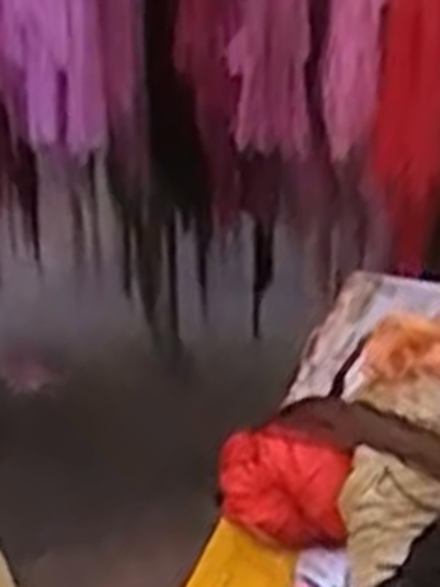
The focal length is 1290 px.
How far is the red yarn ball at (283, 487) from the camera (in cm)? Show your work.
Edge pixels: (217, 480), (347, 480)
Actual size ≈ 7.5 cm
Apparent size = 347 − 217 = 130 px
Depth = focal length × actual size ÷ apparent size = 1290 × 7.5 ÷ 130 = 74.4 cm
